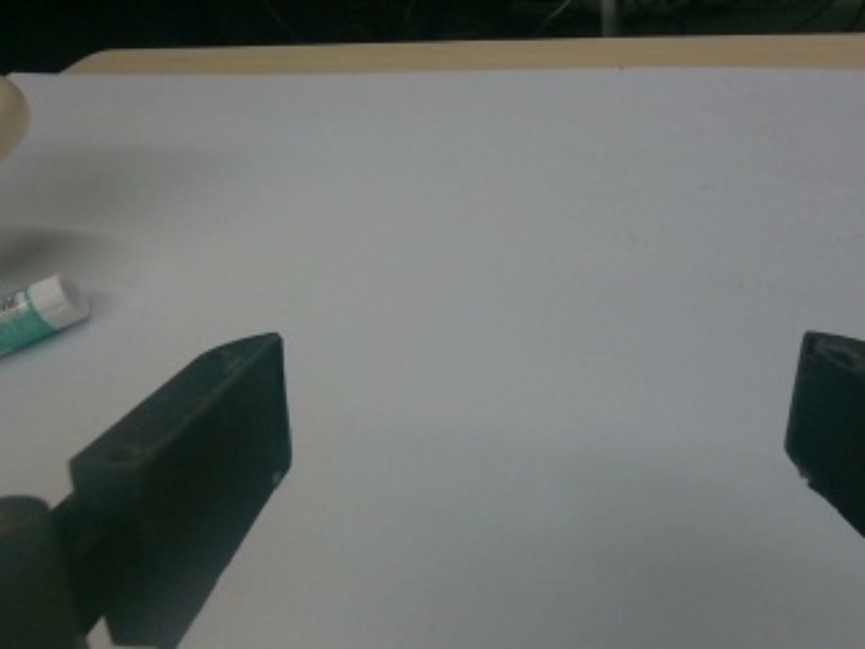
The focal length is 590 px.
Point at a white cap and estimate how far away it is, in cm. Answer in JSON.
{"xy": [60, 304], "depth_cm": 28.7}
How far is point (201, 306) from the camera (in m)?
0.295
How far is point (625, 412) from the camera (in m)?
0.215
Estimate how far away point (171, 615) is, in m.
0.065
